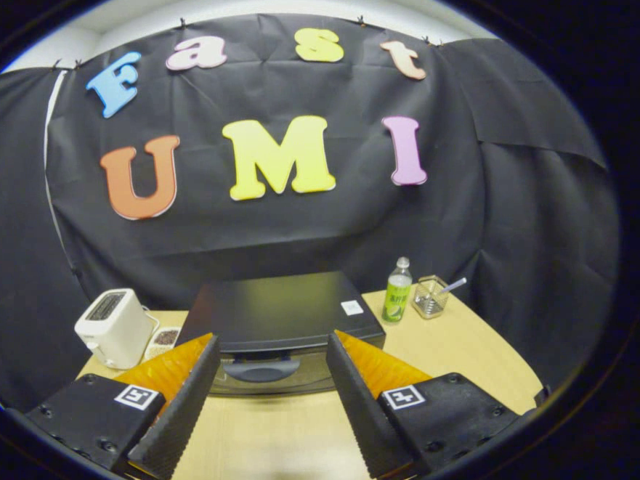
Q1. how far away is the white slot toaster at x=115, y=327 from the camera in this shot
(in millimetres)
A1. approximately 329 millimetres

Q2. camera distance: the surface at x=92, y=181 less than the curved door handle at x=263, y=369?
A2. no

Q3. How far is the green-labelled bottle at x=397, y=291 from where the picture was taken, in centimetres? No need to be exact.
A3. approximately 53 centimetres

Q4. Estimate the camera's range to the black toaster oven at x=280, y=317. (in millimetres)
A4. approximately 355 millimetres

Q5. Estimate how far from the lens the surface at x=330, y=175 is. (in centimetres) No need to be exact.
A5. approximately 79 centimetres

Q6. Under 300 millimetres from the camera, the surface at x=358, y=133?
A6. no

